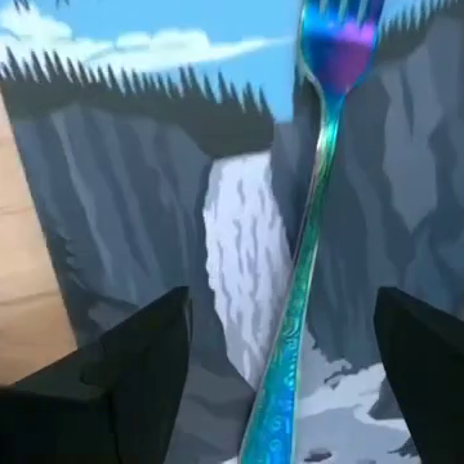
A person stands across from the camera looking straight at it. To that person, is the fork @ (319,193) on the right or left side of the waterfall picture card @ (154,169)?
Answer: left
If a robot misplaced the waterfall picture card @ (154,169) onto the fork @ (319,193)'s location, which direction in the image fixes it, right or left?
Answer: left
